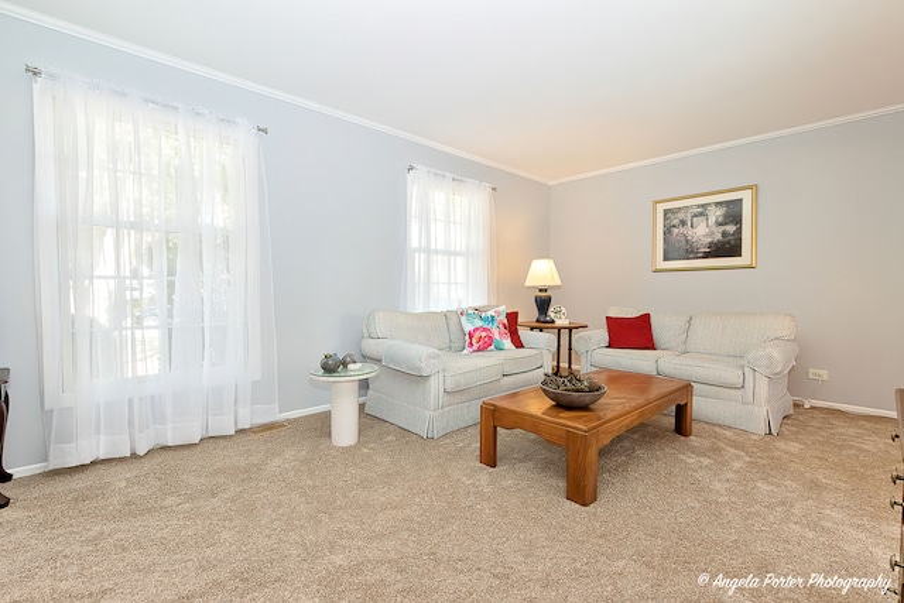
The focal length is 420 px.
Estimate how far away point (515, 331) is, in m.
4.172
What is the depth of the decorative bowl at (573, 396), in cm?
227.5
